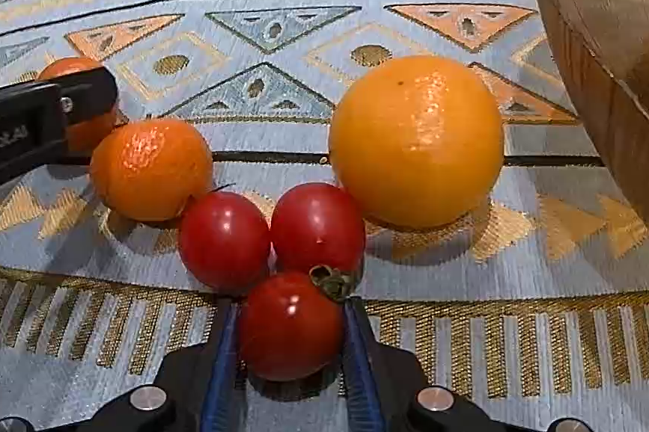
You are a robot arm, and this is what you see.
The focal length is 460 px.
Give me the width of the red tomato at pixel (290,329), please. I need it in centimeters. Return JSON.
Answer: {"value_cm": 2.6}
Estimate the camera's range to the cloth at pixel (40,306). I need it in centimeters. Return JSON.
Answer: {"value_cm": 14.8}
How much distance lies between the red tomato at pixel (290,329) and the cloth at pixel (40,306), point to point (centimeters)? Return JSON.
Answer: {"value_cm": 9.8}
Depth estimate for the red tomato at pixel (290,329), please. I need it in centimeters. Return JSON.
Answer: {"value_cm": 10.8}
